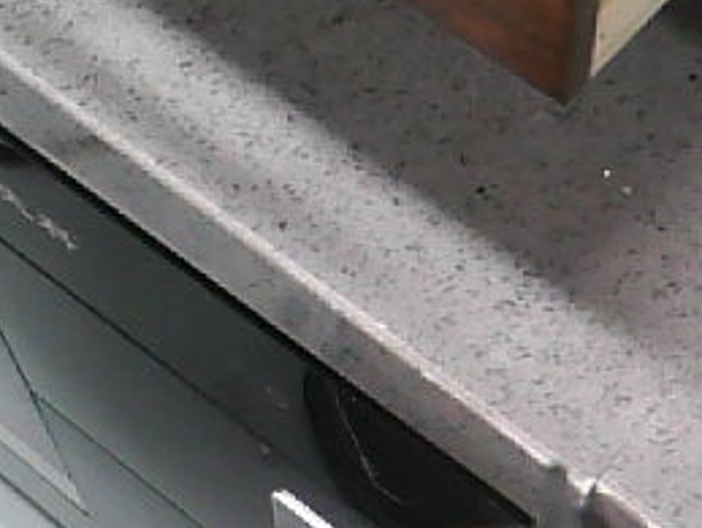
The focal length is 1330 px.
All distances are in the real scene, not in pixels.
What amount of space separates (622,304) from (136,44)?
177mm

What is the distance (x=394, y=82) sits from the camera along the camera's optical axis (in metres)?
0.428

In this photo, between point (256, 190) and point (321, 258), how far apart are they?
1.24 inches

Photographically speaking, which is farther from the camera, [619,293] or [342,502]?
[342,502]

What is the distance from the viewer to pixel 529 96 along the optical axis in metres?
0.423

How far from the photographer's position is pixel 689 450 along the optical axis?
35.5cm

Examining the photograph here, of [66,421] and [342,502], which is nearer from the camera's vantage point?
[342,502]

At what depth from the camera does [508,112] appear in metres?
0.420

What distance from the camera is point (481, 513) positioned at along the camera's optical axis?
46.2 cm

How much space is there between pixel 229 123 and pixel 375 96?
0.152 feet

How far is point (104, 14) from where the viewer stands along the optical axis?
1.463ft

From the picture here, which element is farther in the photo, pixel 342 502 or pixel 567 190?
pixel 342 502

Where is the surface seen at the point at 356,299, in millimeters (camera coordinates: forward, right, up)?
(386, 2, -10)

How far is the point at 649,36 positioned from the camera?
43.6cm

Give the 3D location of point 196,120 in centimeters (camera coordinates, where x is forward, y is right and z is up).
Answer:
(42.2, -4.7, 4.4)

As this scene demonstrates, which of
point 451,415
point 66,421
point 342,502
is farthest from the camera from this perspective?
point 66,421

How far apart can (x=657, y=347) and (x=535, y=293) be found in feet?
0.127

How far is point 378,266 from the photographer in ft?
1.284

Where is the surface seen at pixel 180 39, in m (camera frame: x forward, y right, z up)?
(0.440, -0.054, 0.072)

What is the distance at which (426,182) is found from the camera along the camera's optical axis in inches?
16.01

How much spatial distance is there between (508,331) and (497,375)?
1.4 cm

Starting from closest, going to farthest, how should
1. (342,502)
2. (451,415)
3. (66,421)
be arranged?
(451,415), (342,502), (66,421)

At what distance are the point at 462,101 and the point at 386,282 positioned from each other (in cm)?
7.2
